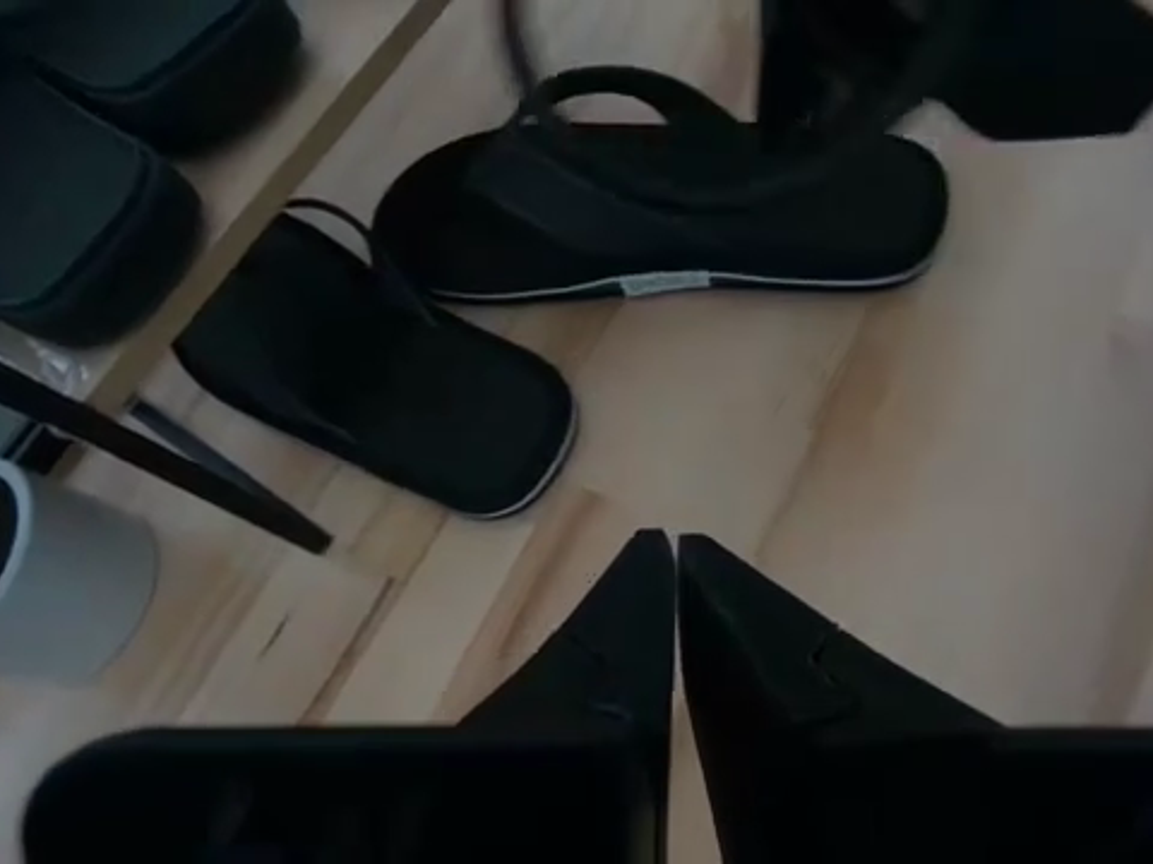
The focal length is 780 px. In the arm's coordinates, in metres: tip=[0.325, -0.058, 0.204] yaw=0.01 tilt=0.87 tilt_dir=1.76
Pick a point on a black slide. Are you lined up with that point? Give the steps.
Black slide: at (325, 351)
Going straight down, the gripper lands at: (749, 754)
Offset right in the picture: about -0.193 m
Offset up in the picture: about 0.194 m
Picture right, in the arm's axes = (cos(yaw), sin(yaw)) = (cos(0.01), sin(0.01)) = (1.000, 0.010)
Picture up, in the arm's axes = (-sin(yaw), cos(yaw)) = (-0.010, 1.000)
Move = offset right * picture right + offset up * picture up = -0.193 * (1.000, 0.010) + 0.194 * (-0.010, 1.000) = (-0.195, 0.192) m
New position = tip + move = (0.325, -0.058) + (-0.195, 0.192) = (0.130, 0.134) m
Distance to move = sqrt((-0.195)^2 + 0.192^2) = 0.274 m
Lined up (within 0.02 m)? 0.274 >= 0.02, so no
